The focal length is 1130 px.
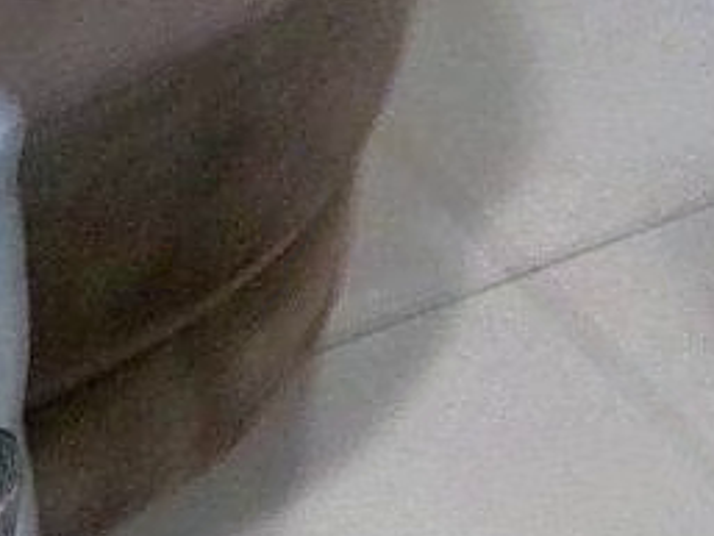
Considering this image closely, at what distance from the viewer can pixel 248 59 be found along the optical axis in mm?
404

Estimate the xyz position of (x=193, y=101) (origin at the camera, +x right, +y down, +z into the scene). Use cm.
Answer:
(-5.7, -5.7, 39.0)

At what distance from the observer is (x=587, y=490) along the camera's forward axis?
660 mm

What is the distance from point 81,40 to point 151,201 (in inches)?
2.73

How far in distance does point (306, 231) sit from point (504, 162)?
0.365 metres

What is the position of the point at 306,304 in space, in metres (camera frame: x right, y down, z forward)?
(-0.028, 0.020, 0.605)

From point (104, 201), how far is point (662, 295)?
0.510m

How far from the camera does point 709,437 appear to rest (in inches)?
27.67

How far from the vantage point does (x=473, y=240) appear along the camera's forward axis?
814mm

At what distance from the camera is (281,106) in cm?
44.1

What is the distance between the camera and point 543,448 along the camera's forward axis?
680 mm

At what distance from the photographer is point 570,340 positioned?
753 mm

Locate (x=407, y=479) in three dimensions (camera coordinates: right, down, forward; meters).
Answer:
(0.028, 0.124, 0.650)

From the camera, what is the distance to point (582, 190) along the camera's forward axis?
864mm

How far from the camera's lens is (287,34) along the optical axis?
42.0 centimetres
